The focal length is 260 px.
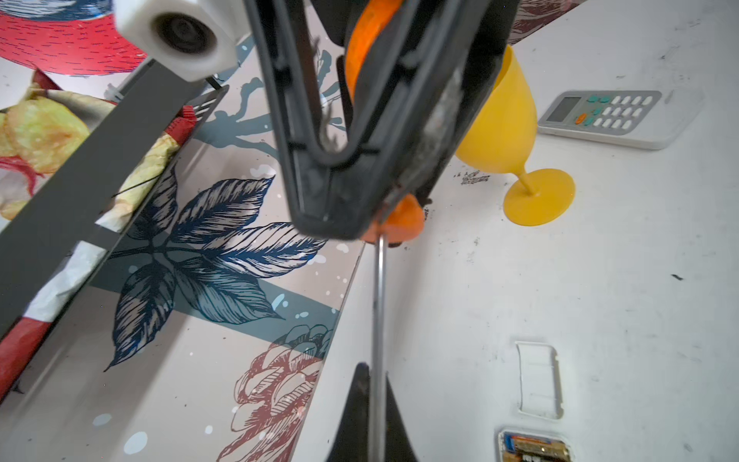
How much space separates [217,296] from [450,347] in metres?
0.352

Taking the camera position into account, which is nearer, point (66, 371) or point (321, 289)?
point (66, 371)

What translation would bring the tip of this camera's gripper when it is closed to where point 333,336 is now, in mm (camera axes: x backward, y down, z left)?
(-416, 153, 67)

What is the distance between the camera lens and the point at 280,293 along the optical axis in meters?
0.469

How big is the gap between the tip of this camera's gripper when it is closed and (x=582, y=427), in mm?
214

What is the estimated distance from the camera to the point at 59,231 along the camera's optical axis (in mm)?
203

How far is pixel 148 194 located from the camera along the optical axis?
24.8 cm

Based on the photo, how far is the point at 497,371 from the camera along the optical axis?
0.255 m

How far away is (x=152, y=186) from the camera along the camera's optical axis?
0.825 ft

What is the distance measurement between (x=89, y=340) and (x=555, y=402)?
0.513m

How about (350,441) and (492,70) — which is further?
(492,70)

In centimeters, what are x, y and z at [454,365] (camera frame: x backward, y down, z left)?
(-28.8, 14.5, -9.6)

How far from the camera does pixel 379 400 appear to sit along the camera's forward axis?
73 millimetres

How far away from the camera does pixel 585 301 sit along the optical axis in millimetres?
230

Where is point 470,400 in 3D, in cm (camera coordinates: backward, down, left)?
(-25.9, 16.4, -10.3)

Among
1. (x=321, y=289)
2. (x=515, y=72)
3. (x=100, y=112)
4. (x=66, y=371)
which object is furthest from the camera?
(x=321, y=289)

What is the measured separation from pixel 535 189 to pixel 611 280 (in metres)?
0.118

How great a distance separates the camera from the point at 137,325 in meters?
0.351

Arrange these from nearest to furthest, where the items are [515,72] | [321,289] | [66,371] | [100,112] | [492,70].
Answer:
1. [492,70]
2. [515,72]
3. [100,112]
4. [66,371]
5. [321,289]

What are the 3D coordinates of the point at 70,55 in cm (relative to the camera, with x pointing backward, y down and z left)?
(-33.5, -20.6, 38.6)

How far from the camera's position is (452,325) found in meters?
0.312

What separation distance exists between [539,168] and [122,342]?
0.577 meters

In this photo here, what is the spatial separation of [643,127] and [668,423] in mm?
233

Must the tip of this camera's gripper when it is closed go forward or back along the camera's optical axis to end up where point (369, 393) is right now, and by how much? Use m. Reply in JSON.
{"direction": "back", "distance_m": 0.018}

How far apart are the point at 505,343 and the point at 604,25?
421 millimetres

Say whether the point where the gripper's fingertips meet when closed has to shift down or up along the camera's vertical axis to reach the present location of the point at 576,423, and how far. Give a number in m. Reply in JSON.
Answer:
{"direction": "down", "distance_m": 0.092}

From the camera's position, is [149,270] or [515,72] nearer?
[515,72]
